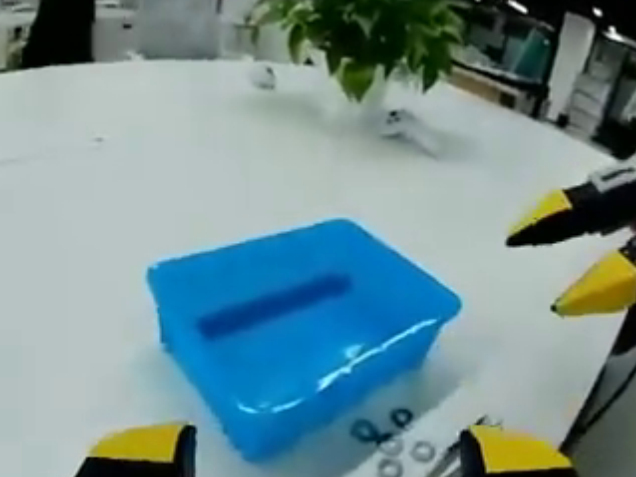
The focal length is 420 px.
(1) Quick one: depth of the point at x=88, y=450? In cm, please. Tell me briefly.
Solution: Along the camera's viewing axis, the point at x=88, y=450 is 18.0 cm out.
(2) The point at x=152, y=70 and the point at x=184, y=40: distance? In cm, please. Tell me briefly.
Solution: The distance separating the point at x=152, y=70 and the point at x=184, y=40 is roughly 139.0 cm.
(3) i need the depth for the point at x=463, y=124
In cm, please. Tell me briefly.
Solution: The point at x=463, y=124 has a depth from the camera of 103.4 cm.
